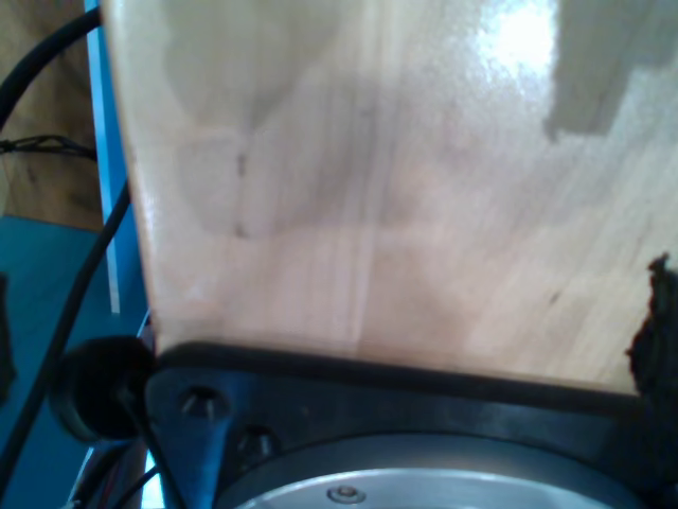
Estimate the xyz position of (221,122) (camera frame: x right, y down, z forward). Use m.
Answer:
(-0.018, -0.022, 0.104)

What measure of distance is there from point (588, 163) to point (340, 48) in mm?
44

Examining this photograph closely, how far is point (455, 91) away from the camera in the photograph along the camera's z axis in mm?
98

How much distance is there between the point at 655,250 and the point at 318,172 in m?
0.061

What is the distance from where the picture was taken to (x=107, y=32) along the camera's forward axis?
97 millimetres

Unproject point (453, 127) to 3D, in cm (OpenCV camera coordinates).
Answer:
(1.8, -2.1, 10.1)

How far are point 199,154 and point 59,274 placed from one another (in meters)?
1.331

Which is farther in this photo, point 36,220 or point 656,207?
point 36,220

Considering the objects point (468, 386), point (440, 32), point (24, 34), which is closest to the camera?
point (440, 32)

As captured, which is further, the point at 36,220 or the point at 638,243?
the point at 36,220

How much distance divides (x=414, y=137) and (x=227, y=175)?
3.3cm

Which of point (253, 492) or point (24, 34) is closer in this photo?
point (253, 492)

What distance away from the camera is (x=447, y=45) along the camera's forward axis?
93 millimetres

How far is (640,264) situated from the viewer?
0.116 m

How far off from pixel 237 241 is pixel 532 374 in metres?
0.069

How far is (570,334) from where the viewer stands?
129 mm

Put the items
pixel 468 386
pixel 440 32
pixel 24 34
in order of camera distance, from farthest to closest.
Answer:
1. pixel 24 34
2. pixel 468 386
3. pixel 440 32

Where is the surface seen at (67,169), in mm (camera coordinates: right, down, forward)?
(-519, -172, 1253)

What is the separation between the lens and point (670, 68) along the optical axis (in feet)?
0.305

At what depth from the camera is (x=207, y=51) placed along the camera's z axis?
0.317ft

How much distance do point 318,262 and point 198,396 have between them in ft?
0.147

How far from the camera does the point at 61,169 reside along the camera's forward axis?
1.254 metres

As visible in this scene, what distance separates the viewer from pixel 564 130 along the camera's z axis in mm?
101
